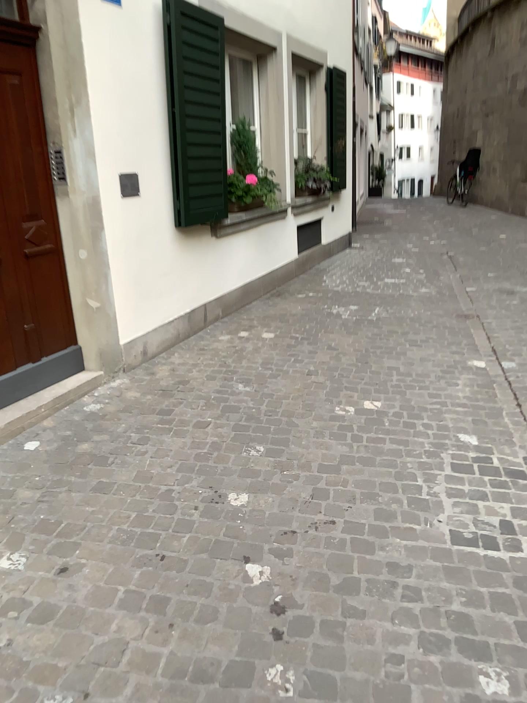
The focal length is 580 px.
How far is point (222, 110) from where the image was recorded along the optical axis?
186 inches

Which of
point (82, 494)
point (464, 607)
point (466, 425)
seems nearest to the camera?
point (464, 607)

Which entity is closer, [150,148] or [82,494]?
[82,494]

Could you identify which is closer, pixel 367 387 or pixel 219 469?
pixel 219 469

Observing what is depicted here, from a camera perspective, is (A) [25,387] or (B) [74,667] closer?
(B) [74,667]

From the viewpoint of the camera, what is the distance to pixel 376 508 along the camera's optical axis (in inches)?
97.1

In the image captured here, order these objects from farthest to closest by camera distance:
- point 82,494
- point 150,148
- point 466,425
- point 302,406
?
1. point 150,148
2. point 302,406
3. point 466,425
4. point 82,494

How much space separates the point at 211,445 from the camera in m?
2.97

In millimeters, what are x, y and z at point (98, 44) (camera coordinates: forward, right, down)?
(3441, -975, -1797)

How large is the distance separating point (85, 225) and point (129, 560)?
2124 mm

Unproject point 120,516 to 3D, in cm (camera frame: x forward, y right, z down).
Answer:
(241, -59, 69)

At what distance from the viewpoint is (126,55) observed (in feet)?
12.0

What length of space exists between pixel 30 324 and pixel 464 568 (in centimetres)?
261

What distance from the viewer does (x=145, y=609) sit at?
193 centimetres

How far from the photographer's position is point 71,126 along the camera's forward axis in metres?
3.36

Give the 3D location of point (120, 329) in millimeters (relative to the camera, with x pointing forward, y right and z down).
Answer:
(3846, -946, -131)

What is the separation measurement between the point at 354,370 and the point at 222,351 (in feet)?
3.21

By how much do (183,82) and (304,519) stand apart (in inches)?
124

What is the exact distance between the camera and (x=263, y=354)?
13.9 feet

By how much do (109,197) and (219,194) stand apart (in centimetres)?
137

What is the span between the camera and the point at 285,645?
5.88ft

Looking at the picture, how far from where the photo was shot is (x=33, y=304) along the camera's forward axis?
3387 millimetres

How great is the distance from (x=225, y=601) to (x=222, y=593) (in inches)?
1.6
